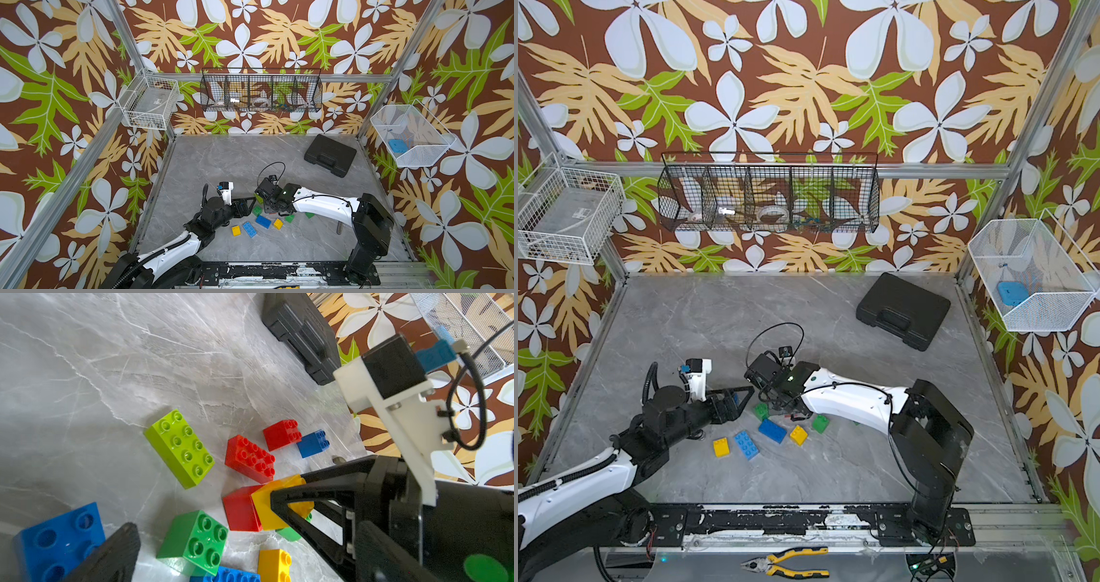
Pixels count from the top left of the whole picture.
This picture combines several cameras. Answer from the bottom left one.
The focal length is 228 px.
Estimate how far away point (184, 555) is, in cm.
15.2
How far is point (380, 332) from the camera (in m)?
0.692
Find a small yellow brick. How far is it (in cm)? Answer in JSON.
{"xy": [275, 570], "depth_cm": 22.1}
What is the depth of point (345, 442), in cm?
56.1
